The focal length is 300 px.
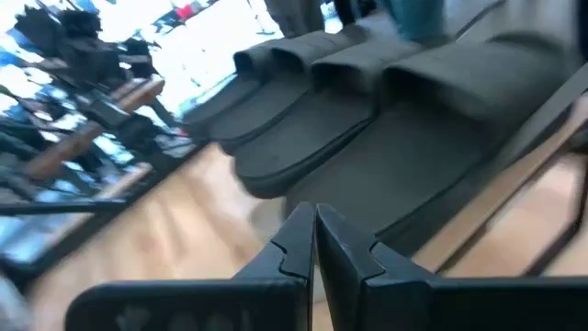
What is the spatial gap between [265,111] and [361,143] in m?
0.147

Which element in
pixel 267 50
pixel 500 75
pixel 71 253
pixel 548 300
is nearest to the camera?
pixel 548 300

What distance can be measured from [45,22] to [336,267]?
1.857 feet

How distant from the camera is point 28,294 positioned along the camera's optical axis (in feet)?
1.874

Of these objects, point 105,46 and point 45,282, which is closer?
point 105,46

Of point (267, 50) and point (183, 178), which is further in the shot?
point (183, 178)

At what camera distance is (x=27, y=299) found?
561mm

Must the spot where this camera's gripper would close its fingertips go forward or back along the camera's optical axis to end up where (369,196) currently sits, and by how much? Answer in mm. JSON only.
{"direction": "forward", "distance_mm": 70}

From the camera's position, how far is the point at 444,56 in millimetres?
206

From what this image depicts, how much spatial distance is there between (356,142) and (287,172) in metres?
0.057

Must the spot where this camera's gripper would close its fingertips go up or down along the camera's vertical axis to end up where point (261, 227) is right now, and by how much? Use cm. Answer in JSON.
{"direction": "down", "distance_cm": 7.6}

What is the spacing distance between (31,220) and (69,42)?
17.16 inches

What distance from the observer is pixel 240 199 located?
517 mm

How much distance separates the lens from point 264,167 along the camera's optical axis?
24.3 centimetres

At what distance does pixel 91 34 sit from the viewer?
0.466 m

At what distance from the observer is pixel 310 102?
0.305 meters

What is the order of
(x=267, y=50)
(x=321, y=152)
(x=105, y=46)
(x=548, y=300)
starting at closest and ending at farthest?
(x=548, y=300), (x=321, y=152), (x=267, y=50), (x=105, y=46)

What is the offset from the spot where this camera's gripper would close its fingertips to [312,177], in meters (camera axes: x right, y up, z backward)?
(0.004, 0.008, -0.108)

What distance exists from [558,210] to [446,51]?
217 mm

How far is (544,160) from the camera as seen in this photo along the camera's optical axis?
0.655 ft

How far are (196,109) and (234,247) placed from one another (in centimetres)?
20.9

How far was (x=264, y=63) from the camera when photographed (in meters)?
0.386

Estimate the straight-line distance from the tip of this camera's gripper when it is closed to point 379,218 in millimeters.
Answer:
70

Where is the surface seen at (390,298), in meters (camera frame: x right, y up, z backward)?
(0.017, -0.023, -0.051)

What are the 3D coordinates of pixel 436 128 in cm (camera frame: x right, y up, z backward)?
(9.5, 2.3, -19.7)

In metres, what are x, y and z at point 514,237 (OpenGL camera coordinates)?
(0.220, -0.074, -0.295)

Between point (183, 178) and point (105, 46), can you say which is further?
point (183, 178)
